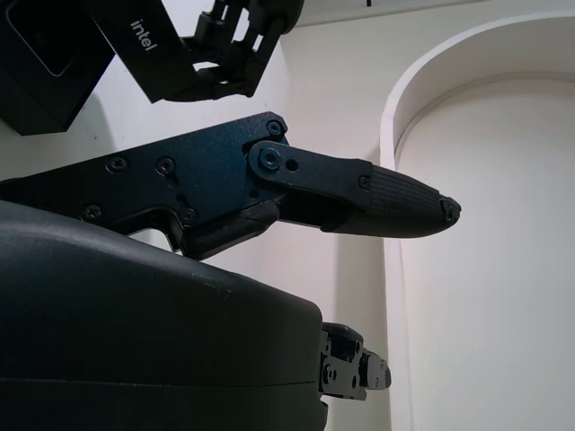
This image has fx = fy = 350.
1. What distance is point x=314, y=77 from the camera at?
Its depth is about 133.0 centimeters.
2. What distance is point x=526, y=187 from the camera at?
Its depth is about 90.4 centimeters.
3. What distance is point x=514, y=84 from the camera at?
Its depth is about 110.5 centimeters.
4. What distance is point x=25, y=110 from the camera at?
Its depth is about 21.4 centimeters.
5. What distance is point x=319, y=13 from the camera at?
Its depth is about 148.9 centimeters.
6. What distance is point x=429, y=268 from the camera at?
Its depth is about 85.5 centimeters.
